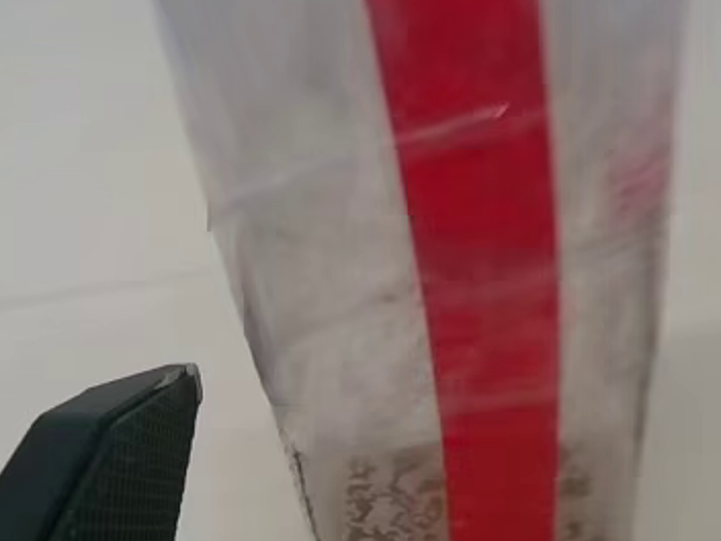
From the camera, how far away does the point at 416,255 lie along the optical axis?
0.083 m

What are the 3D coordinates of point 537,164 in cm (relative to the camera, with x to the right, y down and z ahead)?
(1.7, -1.0, 7.8)

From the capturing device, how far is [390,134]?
3.02 inches

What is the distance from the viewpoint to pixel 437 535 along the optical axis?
0.106m

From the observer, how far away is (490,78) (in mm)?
73

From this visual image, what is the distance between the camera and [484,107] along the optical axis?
0.245ft

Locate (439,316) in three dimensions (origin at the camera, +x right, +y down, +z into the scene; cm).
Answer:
(0.9, 0.5, 8.7)

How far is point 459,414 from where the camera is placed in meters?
0.094

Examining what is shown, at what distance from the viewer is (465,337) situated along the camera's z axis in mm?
88

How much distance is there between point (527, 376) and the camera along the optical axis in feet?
0.300

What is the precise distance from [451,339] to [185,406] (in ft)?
0.109

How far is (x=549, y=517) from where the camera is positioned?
105 mm

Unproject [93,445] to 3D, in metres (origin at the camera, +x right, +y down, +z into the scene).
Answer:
(-0.024, 0.016, 0.074)
